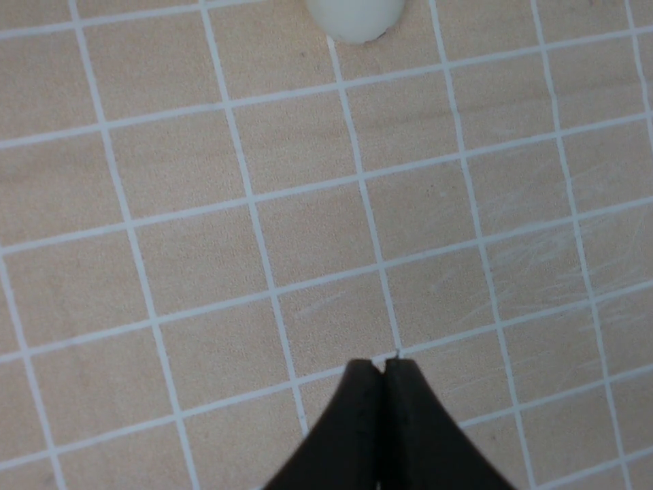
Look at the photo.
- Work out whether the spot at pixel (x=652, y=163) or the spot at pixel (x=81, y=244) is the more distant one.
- The spot at pixel (x=652, y=163)
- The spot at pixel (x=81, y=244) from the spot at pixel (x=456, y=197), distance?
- 15.4 cm
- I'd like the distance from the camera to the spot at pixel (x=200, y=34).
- 24.9 cm
